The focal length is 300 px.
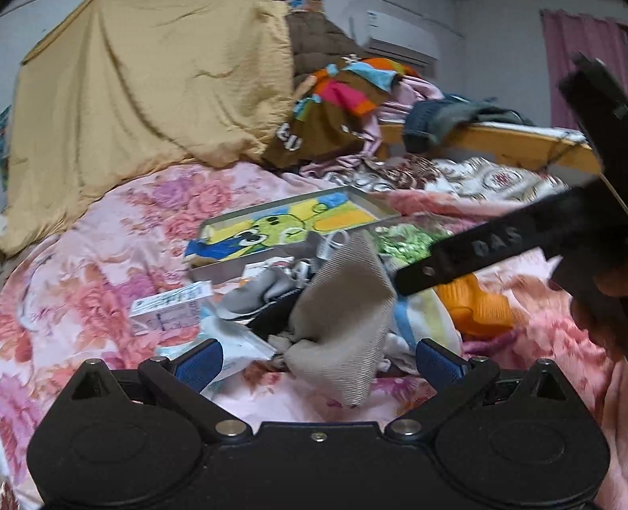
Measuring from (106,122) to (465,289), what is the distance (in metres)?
1.132

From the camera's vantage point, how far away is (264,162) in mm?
895

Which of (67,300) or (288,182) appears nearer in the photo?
(67,300)

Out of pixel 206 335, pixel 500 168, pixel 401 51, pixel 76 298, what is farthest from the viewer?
pixel 401 51

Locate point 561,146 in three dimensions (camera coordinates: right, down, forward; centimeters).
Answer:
(49.2, -22.7, 41.4)

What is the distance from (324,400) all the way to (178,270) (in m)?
0.400

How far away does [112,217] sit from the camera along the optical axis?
2.176ft

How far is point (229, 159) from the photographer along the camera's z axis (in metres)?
0.868

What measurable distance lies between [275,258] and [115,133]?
854 millimetres

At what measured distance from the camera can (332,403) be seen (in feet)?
0.636

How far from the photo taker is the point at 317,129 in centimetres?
81.4

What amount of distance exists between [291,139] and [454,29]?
8.798 feet

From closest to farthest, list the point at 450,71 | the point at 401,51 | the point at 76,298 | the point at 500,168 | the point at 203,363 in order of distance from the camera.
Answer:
1. the point at 203,363
2. the point at 76,298
3. the point at 500,168
4. the point at 401,51
5. the point at 450,71

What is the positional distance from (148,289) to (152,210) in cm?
39.0

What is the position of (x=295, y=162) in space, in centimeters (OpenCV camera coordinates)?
(-5.6, -27.8, 87.1)

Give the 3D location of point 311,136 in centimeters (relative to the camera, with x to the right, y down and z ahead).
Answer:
(-0.8, -34.4, 82.5)

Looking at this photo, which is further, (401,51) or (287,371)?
(401,51)

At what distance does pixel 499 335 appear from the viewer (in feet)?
0.828

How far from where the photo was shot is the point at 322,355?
184mm

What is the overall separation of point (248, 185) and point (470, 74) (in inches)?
111.86

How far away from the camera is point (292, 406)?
7.95 inches

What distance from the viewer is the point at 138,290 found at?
41.0 cm

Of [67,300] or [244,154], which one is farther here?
[244,154]
